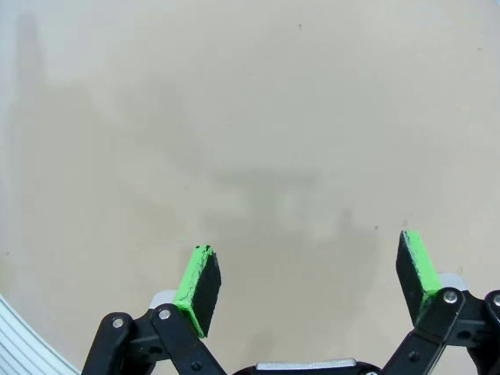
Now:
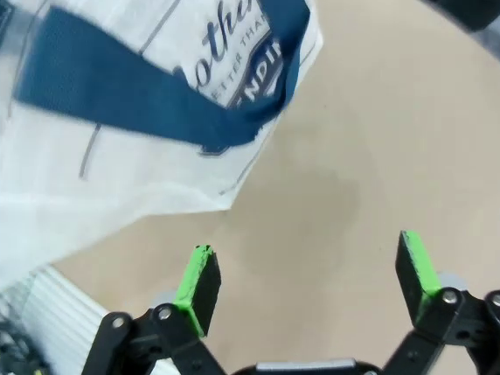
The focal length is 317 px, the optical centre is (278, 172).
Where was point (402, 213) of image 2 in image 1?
[420, 164]
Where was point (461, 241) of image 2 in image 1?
[494, 213]
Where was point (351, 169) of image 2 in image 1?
[350, 95]
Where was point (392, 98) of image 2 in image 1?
[399, 23]
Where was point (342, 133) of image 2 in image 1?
[337, 51]
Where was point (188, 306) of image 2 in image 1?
on the gripper
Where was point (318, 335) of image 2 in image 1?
[297, 346]
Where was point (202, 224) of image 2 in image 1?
[130, 157]
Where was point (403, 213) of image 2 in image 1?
[421, 164]
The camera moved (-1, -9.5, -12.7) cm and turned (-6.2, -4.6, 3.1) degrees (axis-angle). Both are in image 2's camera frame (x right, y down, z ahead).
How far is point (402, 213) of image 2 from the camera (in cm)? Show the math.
In image 1: (420, 164)
Lens distortion: too large to triangulate
Depth ≈ 37.9 cm
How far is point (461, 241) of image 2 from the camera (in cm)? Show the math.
In image 1: (494, 213)
Lens distortion: too large to triangulate
Depth ≈ 38.0 cm
